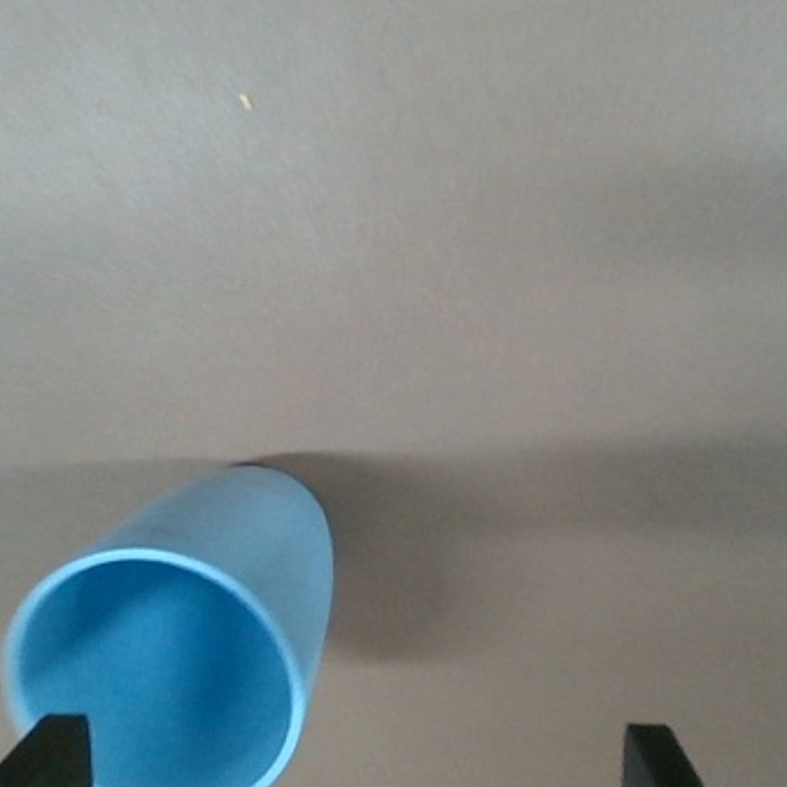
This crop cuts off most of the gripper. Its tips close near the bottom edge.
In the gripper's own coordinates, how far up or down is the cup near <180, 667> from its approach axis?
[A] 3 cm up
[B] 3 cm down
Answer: B
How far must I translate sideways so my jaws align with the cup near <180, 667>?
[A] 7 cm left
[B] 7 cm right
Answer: A
